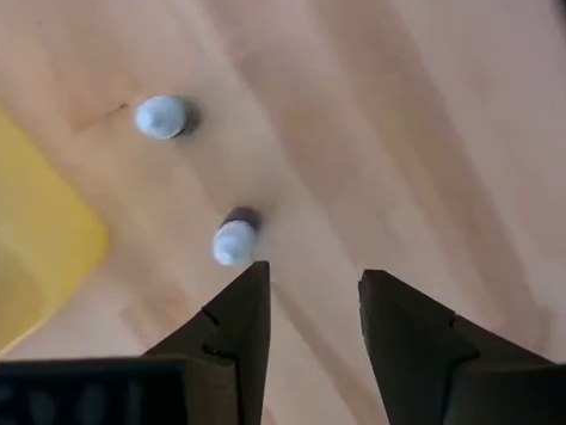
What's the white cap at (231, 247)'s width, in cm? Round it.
Roughly 2 centimeters.
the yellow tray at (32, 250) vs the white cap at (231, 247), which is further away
Probably the yellow tray.
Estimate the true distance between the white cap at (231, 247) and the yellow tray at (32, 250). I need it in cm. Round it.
I'd say 13 centimeters.
